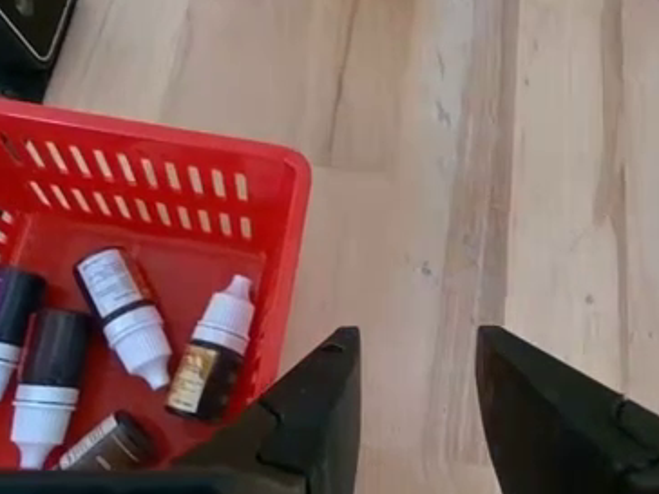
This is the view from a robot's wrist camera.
[request] Which way, and how far, should the hand shift sideways to be centered on the small white-capped bottle at pixel <201, 388>? Round it.
[reply] 0.06 m to the left
[request] Work out how the tool tip must move in its own frame to touch the red basket at pixel <13, 183>. Round it.
[reply] 0.12 m to the left, then 0.01 m up, then 0.09 m forward
